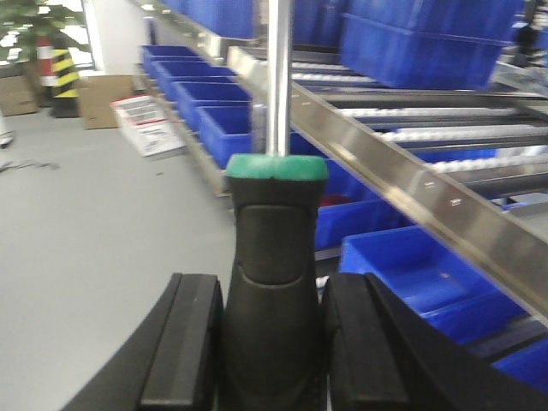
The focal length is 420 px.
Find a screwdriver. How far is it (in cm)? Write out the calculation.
Pixel: (271, 342)
Edge pixels: (234, 205), (318, 206)
Span in pixels = sqrt((318 - 234)**2 + (206 - 205)**2) = 84 px
True span ~ 2.2 cm
Distance from the camera = focal length * true span / span in pixels = 420 * 2.2 / 84 = 11.0 cm
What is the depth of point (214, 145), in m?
1.833
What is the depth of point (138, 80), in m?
3.124
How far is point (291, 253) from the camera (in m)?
0.105
